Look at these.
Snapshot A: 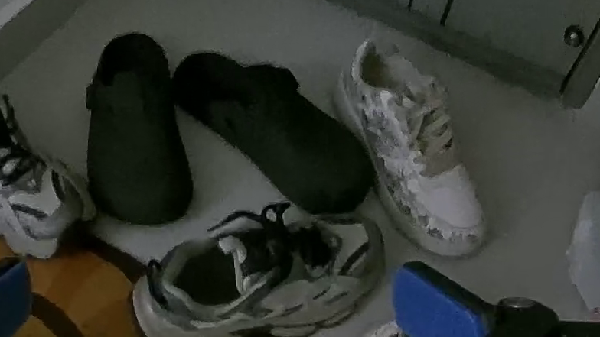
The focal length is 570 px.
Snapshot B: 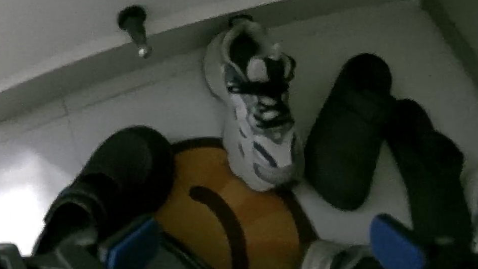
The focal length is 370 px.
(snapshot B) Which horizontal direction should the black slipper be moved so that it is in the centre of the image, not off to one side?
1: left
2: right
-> 1
